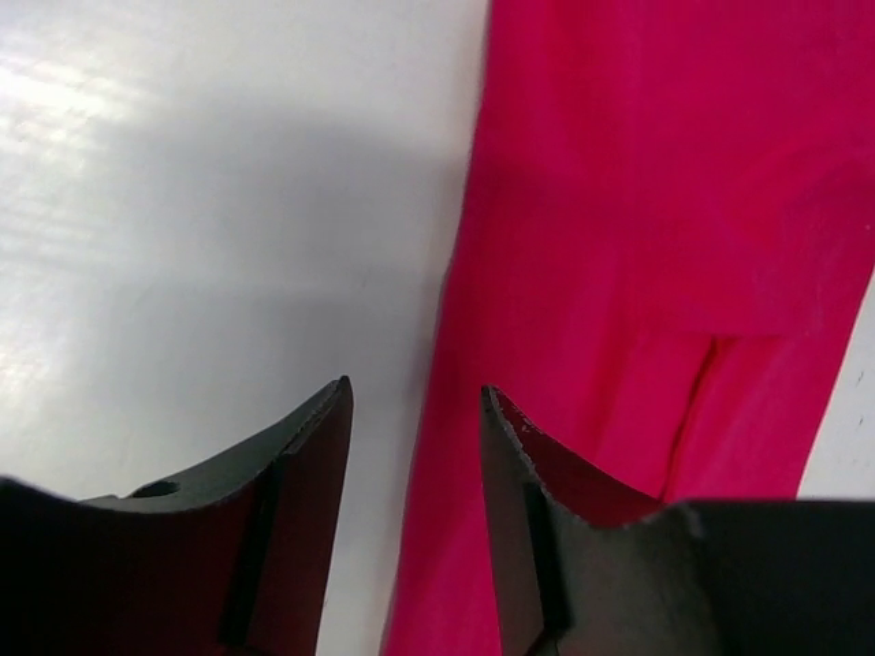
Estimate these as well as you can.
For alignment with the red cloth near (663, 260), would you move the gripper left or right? right
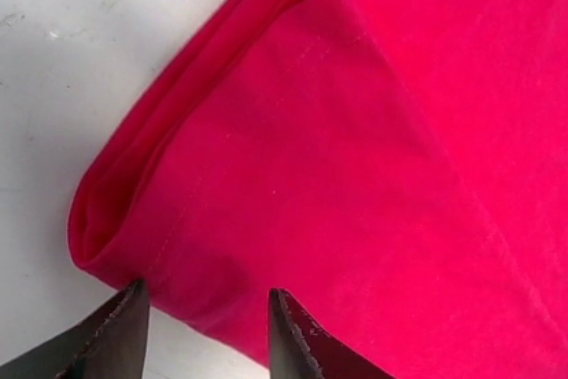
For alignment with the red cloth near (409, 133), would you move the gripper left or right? right
